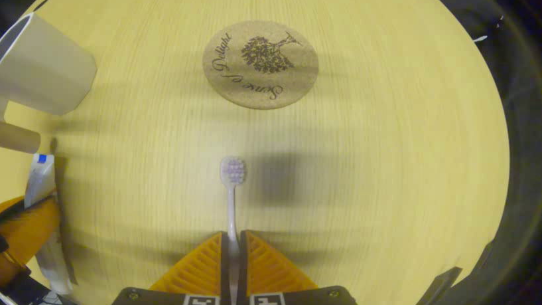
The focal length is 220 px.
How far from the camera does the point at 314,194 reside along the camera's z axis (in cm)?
16.9

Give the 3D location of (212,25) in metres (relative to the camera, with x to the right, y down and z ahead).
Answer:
(-0.051, -0.150, 0.186)

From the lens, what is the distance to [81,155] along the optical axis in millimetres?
151

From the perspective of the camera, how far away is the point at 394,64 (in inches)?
8.06

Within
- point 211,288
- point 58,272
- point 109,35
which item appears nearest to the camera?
point 211,288

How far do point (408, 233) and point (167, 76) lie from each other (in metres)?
0.286

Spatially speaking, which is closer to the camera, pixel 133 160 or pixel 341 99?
pixel 133 160

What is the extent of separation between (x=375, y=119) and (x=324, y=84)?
0.058 m

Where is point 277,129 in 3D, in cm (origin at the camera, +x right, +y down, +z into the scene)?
(0.6, -2.1, 17.4)

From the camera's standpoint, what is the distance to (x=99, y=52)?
6.60 inches

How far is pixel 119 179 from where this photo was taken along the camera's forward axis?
0.501ft

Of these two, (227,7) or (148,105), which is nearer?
(148,105)

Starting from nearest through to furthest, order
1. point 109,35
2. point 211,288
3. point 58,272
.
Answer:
point 211,288, point 58,272, point 109,35

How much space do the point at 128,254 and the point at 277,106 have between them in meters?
0.197

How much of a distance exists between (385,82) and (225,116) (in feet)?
0.546

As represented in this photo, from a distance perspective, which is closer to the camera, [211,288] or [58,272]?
[211,288]

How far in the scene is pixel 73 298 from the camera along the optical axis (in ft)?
0.394

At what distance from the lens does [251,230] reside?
16.0 centimetres

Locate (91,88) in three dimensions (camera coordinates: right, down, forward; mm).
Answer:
(-178, -82, 161)

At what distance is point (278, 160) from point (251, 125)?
3.7cm

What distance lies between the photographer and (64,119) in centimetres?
15.2

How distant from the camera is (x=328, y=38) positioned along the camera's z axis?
0.200m

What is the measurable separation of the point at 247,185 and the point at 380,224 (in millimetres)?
127
